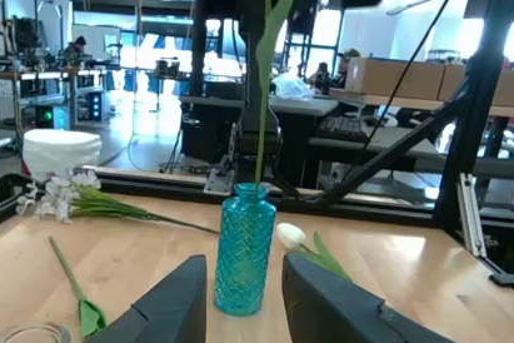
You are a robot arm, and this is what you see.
Input: A scanner reads this picture one horizontal line at a time, beginning with the top line. Which of the broad green leaf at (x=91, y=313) or the blue vase does it reach first?
Output: the blue vase
Input: Putting the broad green leaf into the spot the blue vase currently occupies means moving it which way in the image, right or left?
Output: right
Input: Sliding a ruler held flat across the picture from its bottom edge upward, which of the blue vase or the broad green leaf does the ruler reach first?
Output: the broad green leaf
Input: Which direction, right or left, do you sweep the broad green leaf to get it farther from the gripper, as the camera sees it?
Output: left
